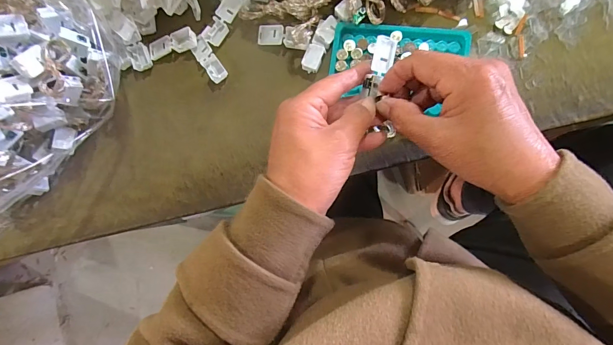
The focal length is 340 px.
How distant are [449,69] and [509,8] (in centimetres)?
17.1

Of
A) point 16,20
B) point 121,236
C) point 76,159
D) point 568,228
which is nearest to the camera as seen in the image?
point 568,228

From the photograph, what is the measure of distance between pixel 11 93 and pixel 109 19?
11.9 centimetres

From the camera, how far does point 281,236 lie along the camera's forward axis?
222mm

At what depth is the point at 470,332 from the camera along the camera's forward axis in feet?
0.649

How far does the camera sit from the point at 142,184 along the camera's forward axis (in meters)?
0.357

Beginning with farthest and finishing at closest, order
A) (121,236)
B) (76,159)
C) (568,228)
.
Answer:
(121,236) → (76,159) → (568,228)

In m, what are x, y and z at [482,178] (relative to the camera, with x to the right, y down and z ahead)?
(0.118, 0.004, 0.228)

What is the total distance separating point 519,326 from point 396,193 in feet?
2.621

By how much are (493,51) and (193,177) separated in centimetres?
32.2

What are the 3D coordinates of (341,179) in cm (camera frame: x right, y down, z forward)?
(2.5, 0.5, 23.9)

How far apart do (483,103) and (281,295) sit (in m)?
0.184

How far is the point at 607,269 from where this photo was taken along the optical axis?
206 mm

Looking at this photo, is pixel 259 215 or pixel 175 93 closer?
pixel 259 215

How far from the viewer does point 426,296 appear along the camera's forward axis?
0.648ft

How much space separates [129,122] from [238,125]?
121mm

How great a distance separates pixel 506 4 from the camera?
0.323 m

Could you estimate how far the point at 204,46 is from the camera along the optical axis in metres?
0.359

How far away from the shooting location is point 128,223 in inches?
14.11

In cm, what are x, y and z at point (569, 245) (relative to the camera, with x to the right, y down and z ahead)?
(16.7, 4.6, 21.5)

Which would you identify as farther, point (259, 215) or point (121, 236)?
point (121, 236)

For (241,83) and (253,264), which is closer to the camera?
(253,264)

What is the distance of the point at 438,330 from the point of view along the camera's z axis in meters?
0.194
